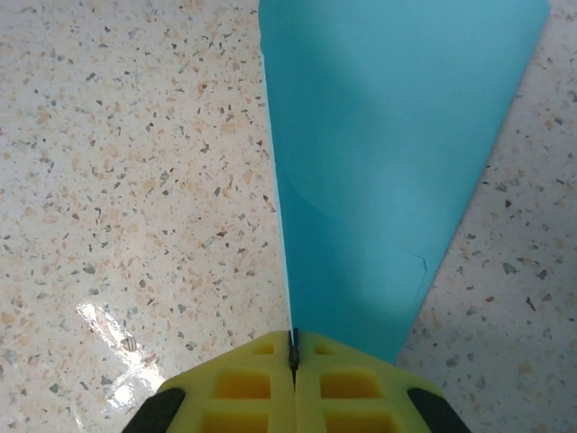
Operator: Guess how far the spot at column 187, row 330 is from the lens.
Options: 24 cm | 12 cm
Robot: 12 cm
Operator: Is the light blue paper plane @ column 388, row 153 less than 20 cm away from where the picture was taken?
Options: Yes | No
Robot: Yes
Operator: The spot at column 436, row 190 — depth?
Options: 21 cm | 12 cm
Robot: 12 cm
Operator: Estimate depth: the spot at column 31, row 310.
Options: 19 cm | 12 cm
Robot: 12 cm
Operator: From where this photo was taken, how far away is the spot at column 44, row 230?
Options: 6 cm | 13 cm
Robot: 13 cm
Operator: Tell me the distance from the viewpoint to the spot at column 40, row 127.
Options: 14 cm | 10 cm | 20 cm
Robot: 14 cm
Operator: The spot at column 40, row 243 is how far from the camera?
Options: 13 cm | 9 cm
Robot: 13 cm
